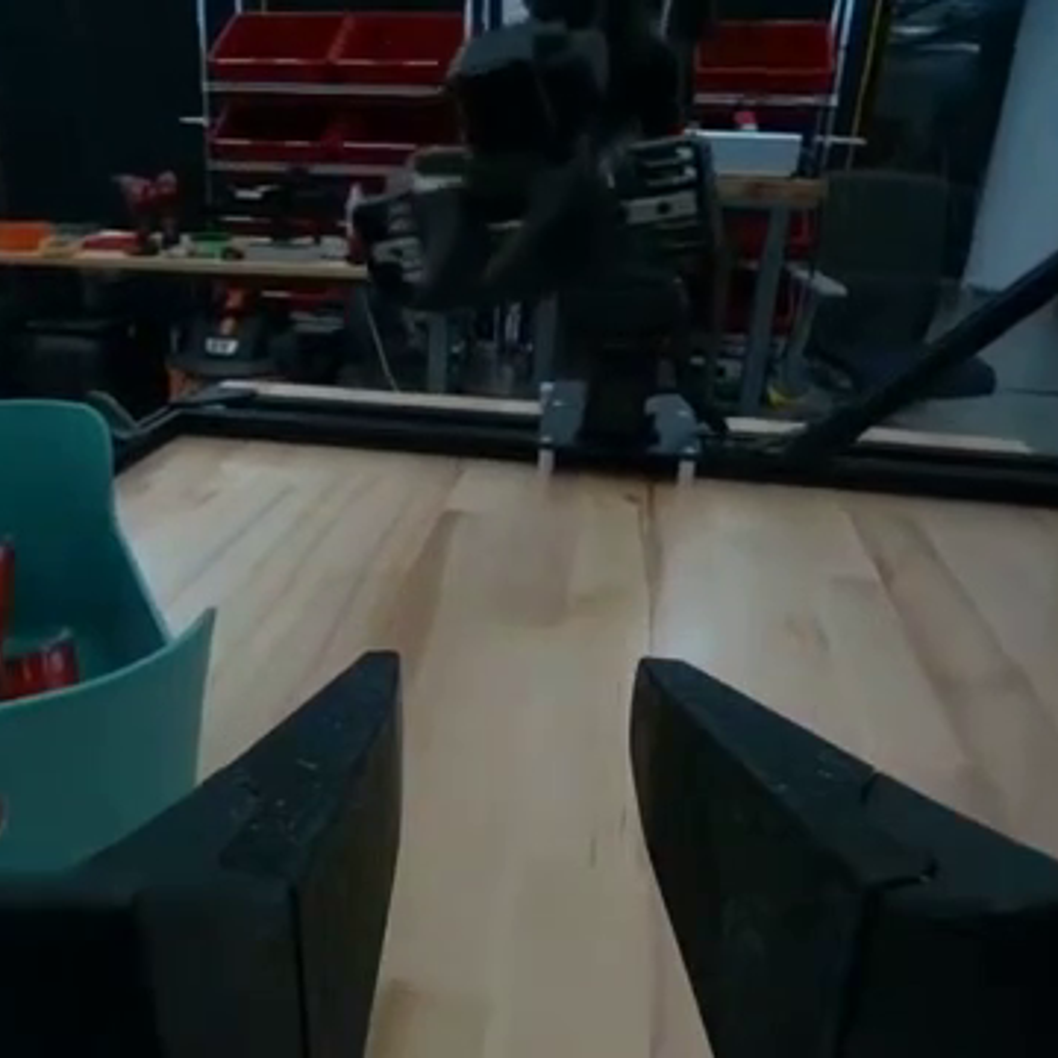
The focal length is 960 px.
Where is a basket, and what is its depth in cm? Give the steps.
Position in the image: (277, 57)
Edges: (213, 47), (333, 47)
Apparent size = 333 − 213 = 120 px
Actual size ≈ 45.1 cm
Depth = focal length × actual size / apparent size = 960 × 45.1 / 120 = 360.8 cm
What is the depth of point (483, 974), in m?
0.294
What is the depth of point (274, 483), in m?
0.699
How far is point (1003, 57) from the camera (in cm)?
434.8
